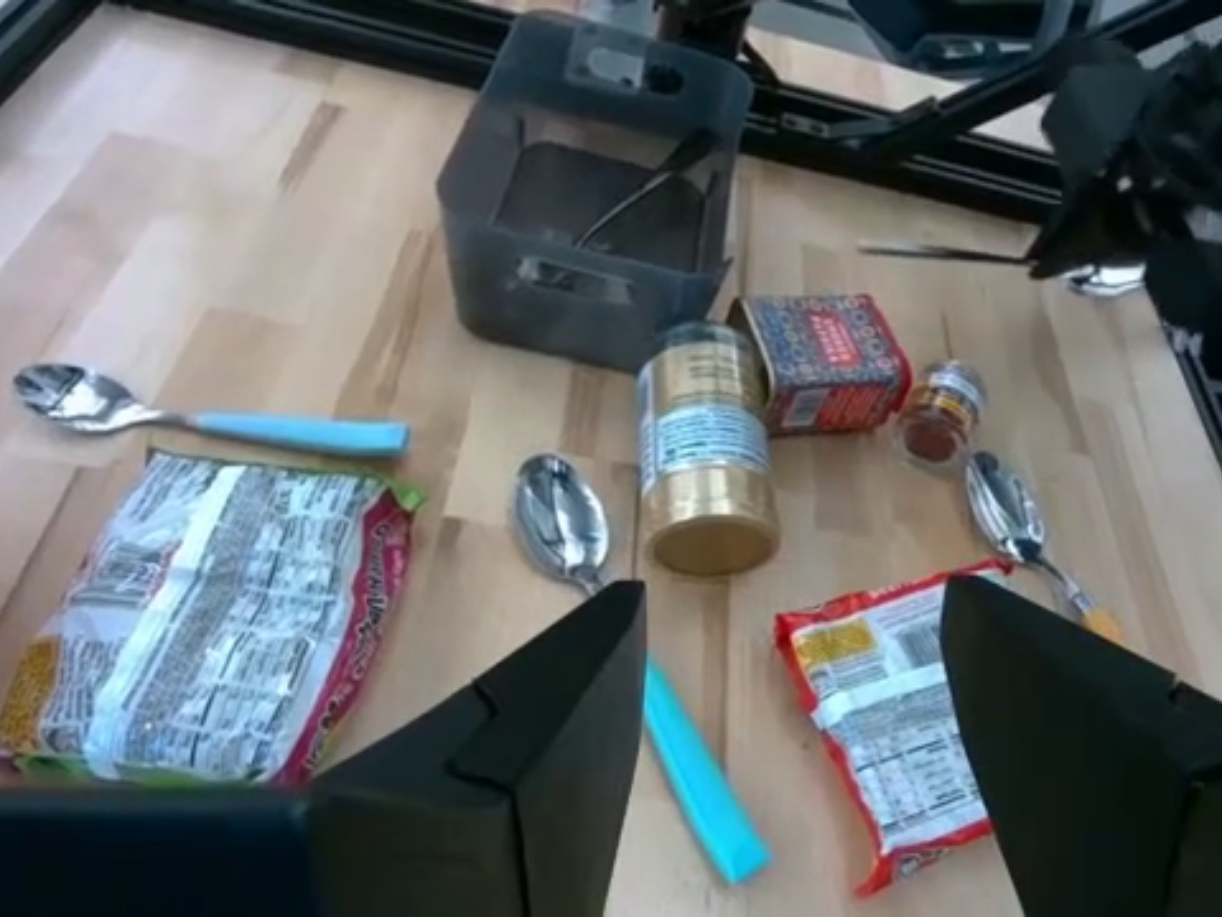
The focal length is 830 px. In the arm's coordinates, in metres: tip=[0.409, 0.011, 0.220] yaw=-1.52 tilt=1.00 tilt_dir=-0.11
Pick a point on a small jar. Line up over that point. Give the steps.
Small jar: at (938, 419)
Where the gripper would land: (592, 896)
Offset right in the image ≈ 0.158 m
Offset up in the image ≈ 0.227 m
Image right, in the arm's axes = (cos(yaw), sin(yaw)) = (cos(-1.52), sin(-1.52)) = (0.051, -0.999)
Image up, in the arm's axes = (-sin(yaw), cos(yaw)) = (0.999, 0.051)
Move = offset right × image right + offset up × image up = 0.158 × (0.051, -0.999) + 0.227 × (0.999, 0.051) = (0.235, -0.146) m
New position = tip + move = (0.409, 0.011) + (0.235, -0.146) = (0.644, -0.135) m
Length of the move = √(0.235² + (-0.146)²) = 0.277 m
Lined up already (within 0.02 m)? 0.277 ≥ 0.02, so no
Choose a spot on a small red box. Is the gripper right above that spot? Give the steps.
Small red box: at (836, 370)
Where the gripper would land: (592, 896)
Offset right in the image ≈ 0.096 m
Offset up in the image ≈ 0.235 m
Image right, in the arm's axes = (cos(yaw), sin(yaw)) = (cos(-1.52), sin(-1.52)) = (0.051, -0.999)
Image up, in the arm's axes = (-sin(yaw), cos(yaw)) = (0.999, 0.051)
Move = offset right × image right + offset up × image up = 0.096 × (0.051, -0.999) + 0.235 × (0.999, 0.051) = (0.240, -0.084) m
New position = tip + move = (0.409, 0.011) + (0.240, -0.084) = (0.649, -0.073) m
Length of the move = √(0.240² + (-0.084)²) = 0.254 m
Lined up (within 0.02 m)? 0.254 ≥ 0.02, so no
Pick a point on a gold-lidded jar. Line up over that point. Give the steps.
Gold-lidded jar: at (701, 459)
Where the gripper would land: (592, 896)
Offset right in the image ≈ 0.025 m
Offset up in the image ≈ 0.159 m
Image right, in the arm's axes = (cos(yaw), sin(yaw)) = (cos(-1.52), sin(-1.52)) = (0.051, -0.999)
Image up, in the arm's axes = (-sin(yaw), cos(yaw)) = (0.999, 0.051)
Move = offset right × image right + offset up × image up = 0.025 × (0.051, -0.999) + 0.159 × (0.999, 0.051) = (0.160, -0.017) m
New position = tip + move = (0.409, 0.011) + (0.160, -0.017) = (0.569, -0.006) m
Length of the move = √(0.160² + (-0.017)²) = 0.161 m
Lined up already (within 0.02 m)? 0.161 ≥ 0.02, so no
